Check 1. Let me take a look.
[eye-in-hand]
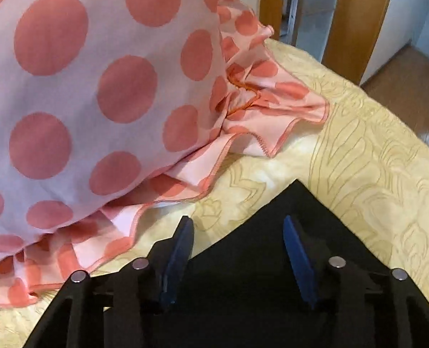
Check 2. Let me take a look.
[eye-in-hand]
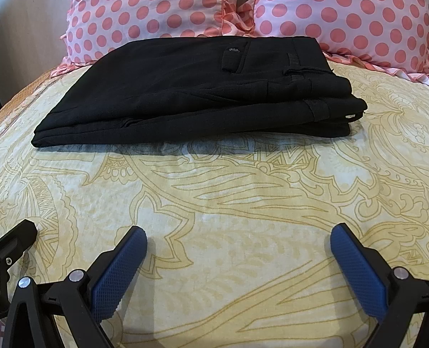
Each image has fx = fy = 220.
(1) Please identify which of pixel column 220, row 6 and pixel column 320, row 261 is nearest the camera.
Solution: Checking pixel column 220, row 6 against pixel column 320, row 261, the one with less depth is pixel column 320, row 261.
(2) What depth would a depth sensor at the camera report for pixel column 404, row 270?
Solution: Relative to the camera, pixel column 404, row 270 sits at a depth of 53 mm.
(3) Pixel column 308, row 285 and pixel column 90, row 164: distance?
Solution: From pixel column 308, row 285 to pixel column 90, row 164 it is 174 mm.
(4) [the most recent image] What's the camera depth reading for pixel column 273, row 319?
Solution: Pixel column 273, row 319 sits 79 mm from the camera.
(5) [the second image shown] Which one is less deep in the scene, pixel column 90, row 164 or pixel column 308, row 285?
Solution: Comparing pixel column 90, row 164 with pixel column 308, row 285, the nearer to the camera is pixel column 308, row 285.
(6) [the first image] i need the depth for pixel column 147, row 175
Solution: From where the picture was taken, pixel column 147, row 175 is about 129 mm away.
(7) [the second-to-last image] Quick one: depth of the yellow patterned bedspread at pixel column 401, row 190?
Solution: Looking through the camera, the yellow patterned bedspread at pixel column 401, row 190 is about 129 mm away.
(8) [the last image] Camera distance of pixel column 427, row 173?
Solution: The estimated depth of pixel column 427, row 173 from the camera is 116 mm.
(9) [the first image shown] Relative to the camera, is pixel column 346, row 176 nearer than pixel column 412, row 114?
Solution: yes
